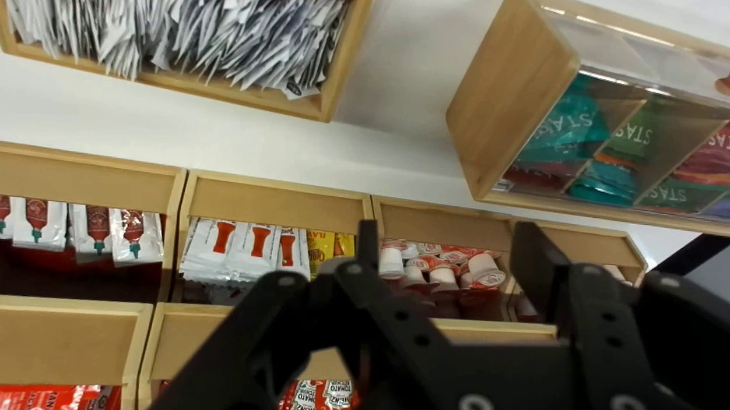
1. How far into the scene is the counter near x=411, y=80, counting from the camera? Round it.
32 centimetres, roughly.
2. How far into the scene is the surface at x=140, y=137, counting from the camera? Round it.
33 centimetres, roughly.
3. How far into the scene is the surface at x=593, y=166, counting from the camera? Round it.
30 centimetres, roughly.
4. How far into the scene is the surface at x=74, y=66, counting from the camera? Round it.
22 centimetres, roughly.
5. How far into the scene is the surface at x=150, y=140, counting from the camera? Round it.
34 centimetres, roughly.
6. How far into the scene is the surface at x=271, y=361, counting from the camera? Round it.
10 centimetres, roughly.
